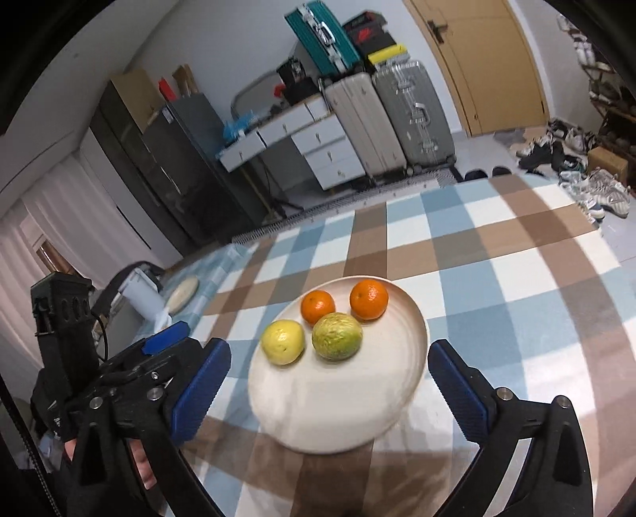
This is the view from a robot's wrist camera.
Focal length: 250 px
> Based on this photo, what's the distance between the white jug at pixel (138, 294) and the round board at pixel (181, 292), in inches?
Best guess: 9.9 inches.
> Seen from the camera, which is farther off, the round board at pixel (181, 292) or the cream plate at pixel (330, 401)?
Looks like the round board.
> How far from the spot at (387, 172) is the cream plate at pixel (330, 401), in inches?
Somewhere around 63.8 inches.
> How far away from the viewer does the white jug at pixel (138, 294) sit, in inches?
Roughly 33.4 inches.
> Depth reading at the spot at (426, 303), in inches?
9.6 inches, roughly.
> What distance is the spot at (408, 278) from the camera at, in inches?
Roughly 11.1 inches from the viewpoint.
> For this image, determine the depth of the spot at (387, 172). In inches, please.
The spot at (387, 172) sits about 60.8 inches away.
